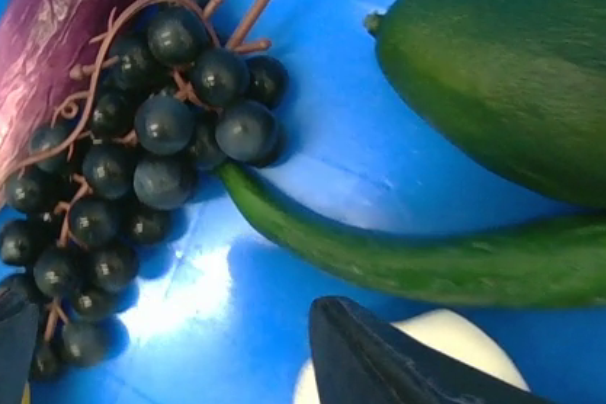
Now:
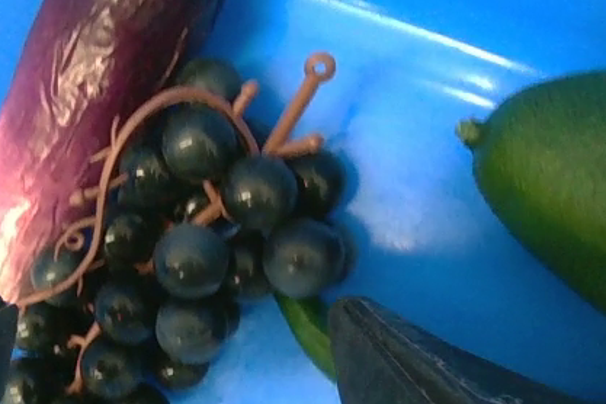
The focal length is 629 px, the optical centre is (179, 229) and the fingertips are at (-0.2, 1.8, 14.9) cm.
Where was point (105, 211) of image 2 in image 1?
[97, 87]
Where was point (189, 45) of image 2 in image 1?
out of view
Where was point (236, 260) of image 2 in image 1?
[197, 132]
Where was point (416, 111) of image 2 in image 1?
[339, 18]
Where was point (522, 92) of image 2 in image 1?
out of view
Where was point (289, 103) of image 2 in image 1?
[249, 9]
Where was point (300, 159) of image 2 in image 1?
[253, 58]
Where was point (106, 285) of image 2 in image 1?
[92, 151]
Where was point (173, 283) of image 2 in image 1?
[150, 140]
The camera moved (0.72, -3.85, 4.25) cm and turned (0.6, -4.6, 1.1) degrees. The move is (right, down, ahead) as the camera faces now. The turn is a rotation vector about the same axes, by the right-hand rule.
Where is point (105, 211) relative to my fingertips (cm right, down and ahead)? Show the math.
Same point in image 1: (97, 87)
Lens distortion: small
Without the rotation = (97, 87) rotated by (-0.6, 4.6, -1.1) degrees = (145, 96)
Parallax in y = 96 − 211 = -115 px
Pixels from centre = 96 − 229 = -133 px
Depth = (focal length × move down − pixels from centre × move ahead) / parallax = (629 × (-3.85) − (-133) × 4.25) / (-115) = (-2421.65 − (-565.25)) / (-115) = -1856.4 / (-115) = 16.1 cm
Right of the camera = (x − centre x) × depth / focal length = (105 − 179) × 16.1 / 629 = -1.9 cm
Down from the camera = (y − centre y) × depth / focal length = (211 − 229) × 16.1 / 629 = -0.5 cm
Offset = (right, down, depth) − fingertips = (-1.9, -0.5, 16.1) − (-0.2, 1.8, 14.9) = (-1.7, -2.3, 1.2) cm
Would closing now pinch that exact spot? no
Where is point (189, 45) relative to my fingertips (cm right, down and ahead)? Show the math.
Same point in image 1: out of view, so can't triangulate
Depth ≈ 16.2 cm
Right of the camera = (x − centre x) × depth / focal length = (189 − 179) × 16.2 / 629 = 0.3 cm
Down from the camera = (y − centre y) × depth / focal length = (45 − 229) × 16.2 / 629 = -4.7 cm
Offset = (right, down, depth) − fingertips = (0.3, -4.7, 16.2) − (-0.2, 1.8, 14.9) = (0.5, -6.5, 1.3) cm
Would closing now pinch that exact spot? no
